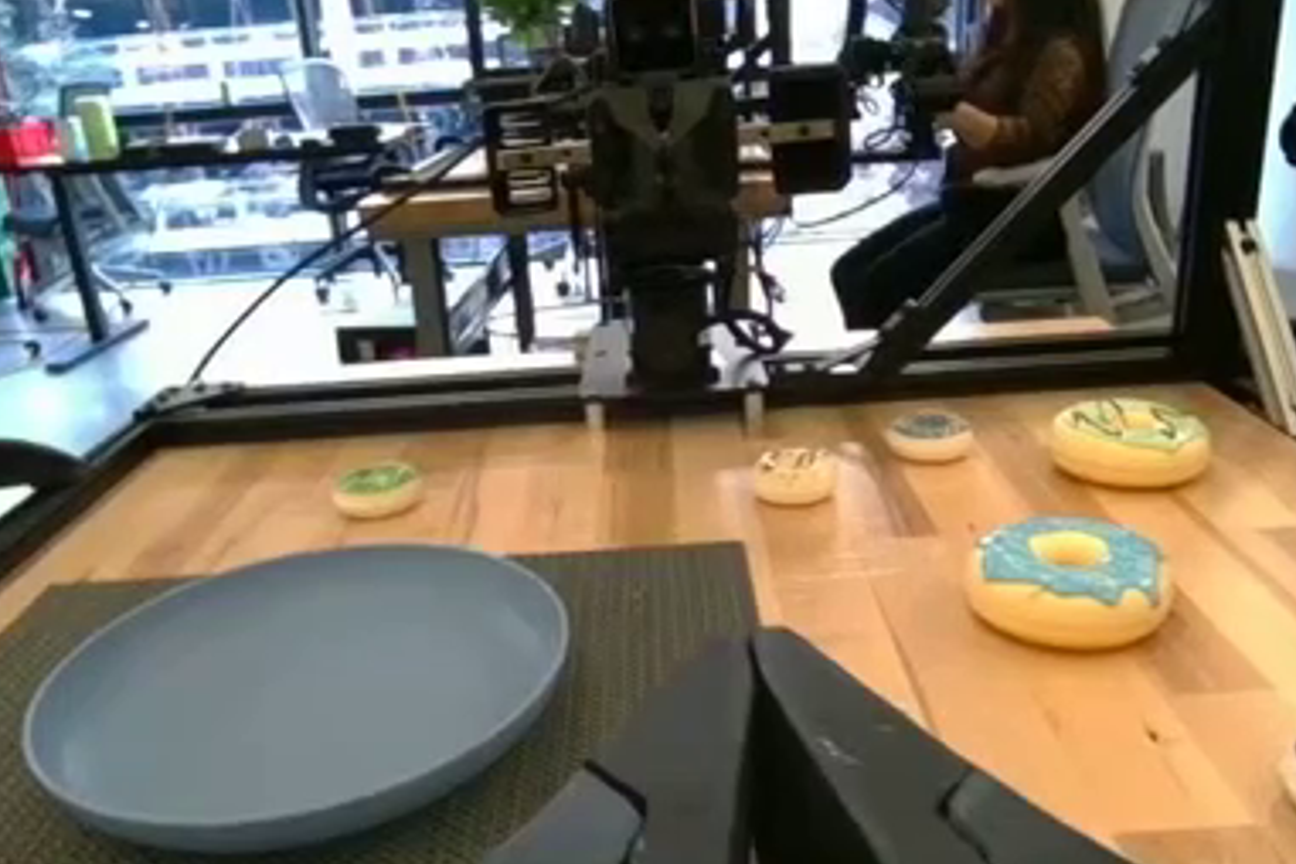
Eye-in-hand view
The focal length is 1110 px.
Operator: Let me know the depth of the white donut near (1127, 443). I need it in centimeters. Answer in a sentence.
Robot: The white donut near (1127, 443) appears at a camera distance of 58.8 cm.
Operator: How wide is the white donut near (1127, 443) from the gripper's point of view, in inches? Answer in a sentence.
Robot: To grasp the white donut near (1127, 443), the gripper must open about 3.1 in.
